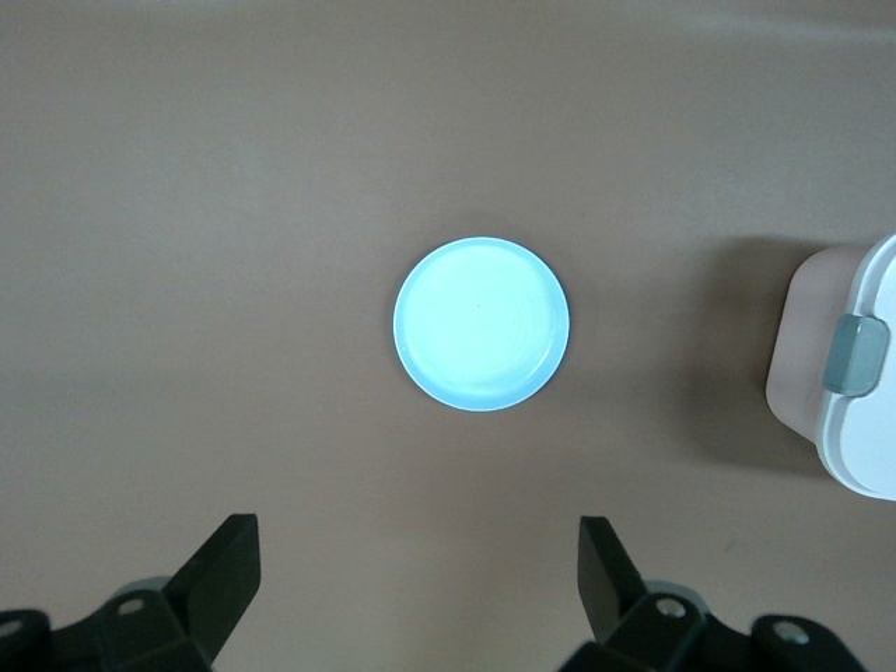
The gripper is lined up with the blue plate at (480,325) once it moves 4.0 cm right and 4.2 cm up.
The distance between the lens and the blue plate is 58.9 cm.
